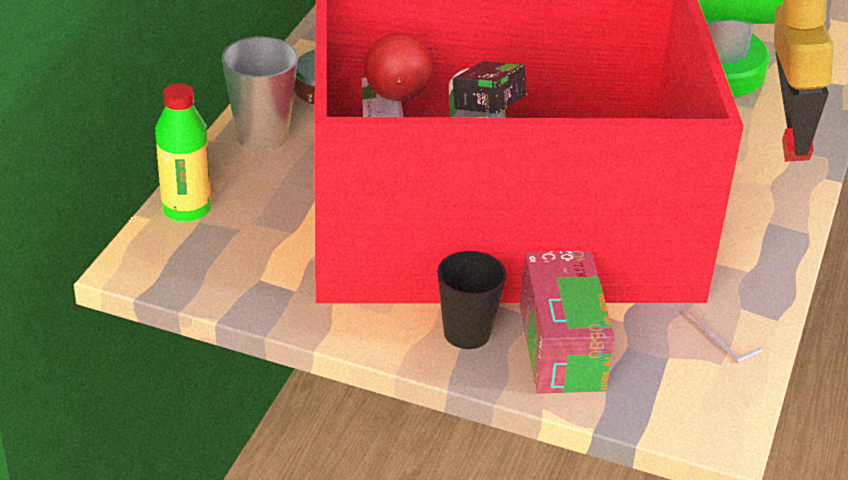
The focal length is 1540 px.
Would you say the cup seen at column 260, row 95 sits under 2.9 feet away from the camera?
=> No
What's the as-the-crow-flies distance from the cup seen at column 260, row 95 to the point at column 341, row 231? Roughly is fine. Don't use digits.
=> One foot
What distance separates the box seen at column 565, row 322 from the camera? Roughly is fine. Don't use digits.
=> Five feet
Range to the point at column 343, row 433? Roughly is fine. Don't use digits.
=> Eight feet
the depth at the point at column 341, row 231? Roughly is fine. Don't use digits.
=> Five feet
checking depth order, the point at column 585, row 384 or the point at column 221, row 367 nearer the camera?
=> The point at column 585, row 384
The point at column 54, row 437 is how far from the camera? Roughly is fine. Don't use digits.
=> Six feet
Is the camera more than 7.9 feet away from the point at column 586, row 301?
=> No
